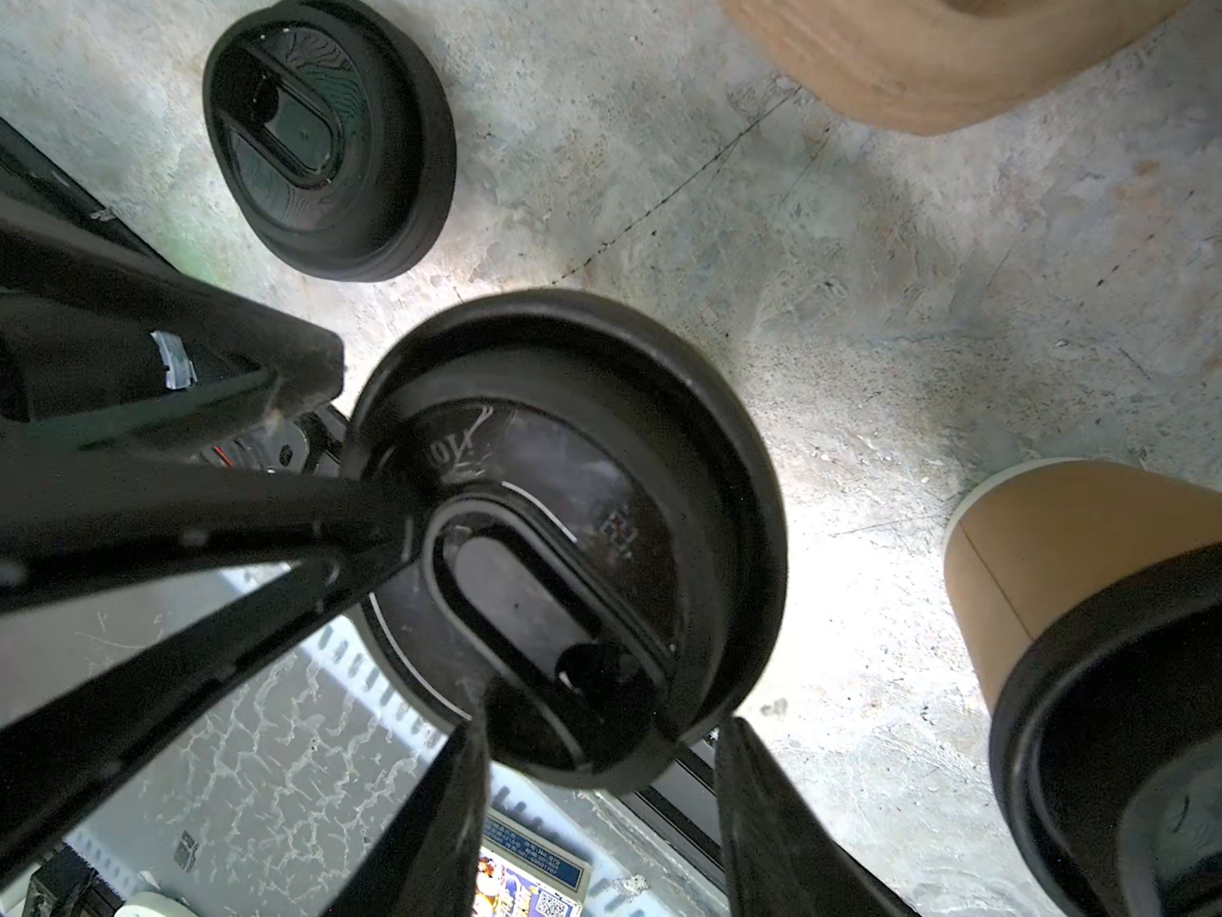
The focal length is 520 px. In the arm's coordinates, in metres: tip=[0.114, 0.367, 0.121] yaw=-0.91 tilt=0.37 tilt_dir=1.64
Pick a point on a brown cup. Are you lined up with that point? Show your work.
Brown cup: pixel (1059, 526)
Going straight down, the gripper lands at: (593, 746)
Offset right in the image ~ 0.091 m
Offset up in the image ~ 0.026 m
Image right, in the arm's axes = (cos(yaw), sin(yaw)) = (cos(-0.91), sin(-0.91)) = (0.614, -0.790)
Image up, in the arm's axes = (-sin(yaw), cos(yaw)) = (0.790, 0.614)
Move = offset right * image right + offset up * image up = 0.091 * (0.614, -0.790) + 0.026 * (0.790, 0.614) = (0.076, -0.056) m
New position = tip + move = (0.114, 0.367) + (0.076, -0.056) = (0.190, 0.311) m
Distance to move = sqrt(0.076**2 + (-0.056)**2) = 0.094 m
Lined up (within 0.02 m)? 0.094 >= 0.02, so no
